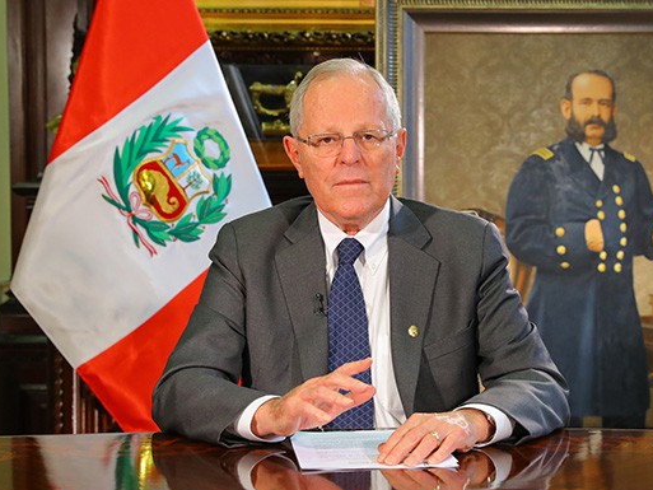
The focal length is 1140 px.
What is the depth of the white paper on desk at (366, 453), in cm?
192.8
